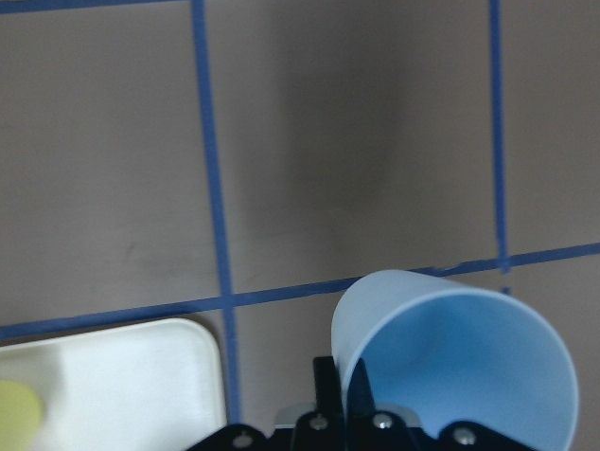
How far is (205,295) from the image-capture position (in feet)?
1.14

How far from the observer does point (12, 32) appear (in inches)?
12.39

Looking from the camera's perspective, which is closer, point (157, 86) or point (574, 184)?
point (157, 86)

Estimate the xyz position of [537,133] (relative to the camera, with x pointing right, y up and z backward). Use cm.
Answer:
(20.4, 8.0, -37.7)

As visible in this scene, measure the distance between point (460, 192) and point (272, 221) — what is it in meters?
0.16

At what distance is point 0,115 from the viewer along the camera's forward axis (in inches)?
12.51

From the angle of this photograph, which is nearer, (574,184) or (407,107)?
(407,107)

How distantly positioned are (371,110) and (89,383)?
307 mm

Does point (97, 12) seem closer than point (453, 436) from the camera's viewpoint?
No

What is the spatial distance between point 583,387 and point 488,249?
16.8 centimetres

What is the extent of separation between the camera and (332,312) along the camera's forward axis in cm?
36.5

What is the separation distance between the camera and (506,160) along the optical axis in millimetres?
375

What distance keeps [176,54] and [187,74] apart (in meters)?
0.02

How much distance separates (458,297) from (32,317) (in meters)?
0.31

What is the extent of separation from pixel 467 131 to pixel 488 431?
1.007ft

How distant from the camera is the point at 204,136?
13.34 inches

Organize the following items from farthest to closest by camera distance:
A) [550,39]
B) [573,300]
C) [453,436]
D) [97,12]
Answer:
[573,300] > [550,39] > [97,12] > [453,436]

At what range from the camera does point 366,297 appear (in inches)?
6.99

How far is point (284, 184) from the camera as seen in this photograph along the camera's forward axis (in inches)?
13.79

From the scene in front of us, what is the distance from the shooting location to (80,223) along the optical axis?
0.33 meters

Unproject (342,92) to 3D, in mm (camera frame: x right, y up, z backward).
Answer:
(34, 106, -351)

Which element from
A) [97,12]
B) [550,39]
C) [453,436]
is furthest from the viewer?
[550,39]

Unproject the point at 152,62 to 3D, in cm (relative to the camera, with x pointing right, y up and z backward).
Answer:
(-11.0, 12.2, -32.9)
